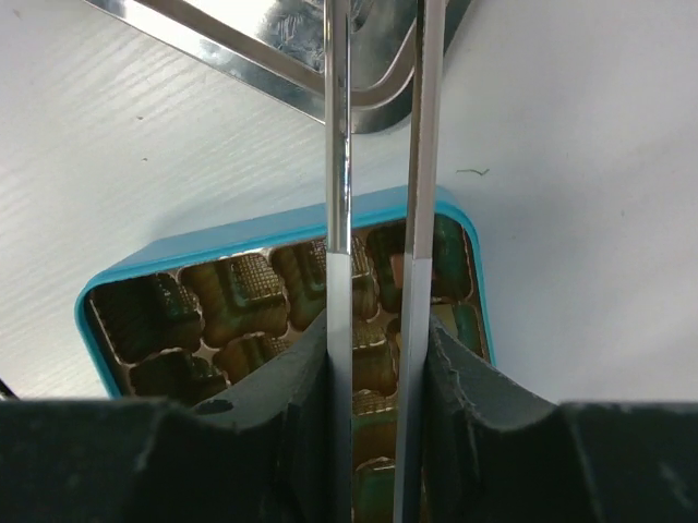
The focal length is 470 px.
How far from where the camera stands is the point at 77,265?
275 millimetres

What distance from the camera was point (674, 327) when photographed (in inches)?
10.20

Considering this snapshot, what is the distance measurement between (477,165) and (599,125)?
2.51 inches

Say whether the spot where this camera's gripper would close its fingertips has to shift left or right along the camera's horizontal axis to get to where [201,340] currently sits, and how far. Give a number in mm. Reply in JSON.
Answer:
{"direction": "left", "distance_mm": 79}

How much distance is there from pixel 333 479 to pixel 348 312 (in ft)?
0.127

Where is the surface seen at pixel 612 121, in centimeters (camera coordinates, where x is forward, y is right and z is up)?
(22.8, 13.3, 7.1)

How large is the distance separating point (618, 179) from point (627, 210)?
0.060 ft

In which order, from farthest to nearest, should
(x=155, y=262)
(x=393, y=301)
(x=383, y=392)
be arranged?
(x=383, y=392) > (x=393, y=301) > (x=155, y=262)

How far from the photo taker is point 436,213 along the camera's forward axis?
0.190 m

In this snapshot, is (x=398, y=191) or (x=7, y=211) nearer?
(x=398, y=191)

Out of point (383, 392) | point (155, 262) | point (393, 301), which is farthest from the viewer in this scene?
point (383, 392)

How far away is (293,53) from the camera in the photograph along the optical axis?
230mm

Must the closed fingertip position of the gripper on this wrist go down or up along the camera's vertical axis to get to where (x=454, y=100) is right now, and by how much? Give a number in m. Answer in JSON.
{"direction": "up", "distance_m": 0.097}

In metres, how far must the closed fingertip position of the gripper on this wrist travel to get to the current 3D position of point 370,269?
0.075

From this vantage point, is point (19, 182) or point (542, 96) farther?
point (19, 182)

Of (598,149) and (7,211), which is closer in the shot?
(598,149)

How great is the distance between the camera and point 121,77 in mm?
241

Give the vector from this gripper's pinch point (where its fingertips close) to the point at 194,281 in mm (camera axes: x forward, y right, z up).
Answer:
(82, -82, 8)

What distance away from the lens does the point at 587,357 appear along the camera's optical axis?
0.269m

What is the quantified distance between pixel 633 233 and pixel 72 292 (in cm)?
31.6

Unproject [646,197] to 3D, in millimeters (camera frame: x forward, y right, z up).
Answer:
(238, 158, 34)

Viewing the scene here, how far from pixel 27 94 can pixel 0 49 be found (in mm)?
22

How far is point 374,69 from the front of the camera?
22.9cm

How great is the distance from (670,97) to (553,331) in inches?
5.37

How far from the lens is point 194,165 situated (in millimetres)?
252

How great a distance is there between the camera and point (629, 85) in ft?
0.728

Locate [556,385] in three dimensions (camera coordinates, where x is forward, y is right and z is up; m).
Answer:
(0.277, 0.126, -0.075)
